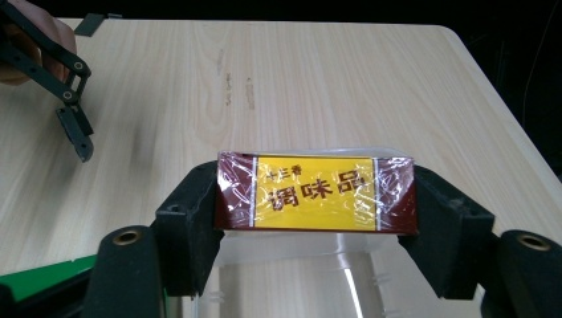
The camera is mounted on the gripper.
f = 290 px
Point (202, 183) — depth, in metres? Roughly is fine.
approximately 0.08 m

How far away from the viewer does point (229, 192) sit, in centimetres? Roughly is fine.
approximately 8 cm

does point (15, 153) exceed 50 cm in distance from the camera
no

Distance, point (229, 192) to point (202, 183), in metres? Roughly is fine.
approximately 0.01 m

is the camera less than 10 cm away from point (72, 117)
no

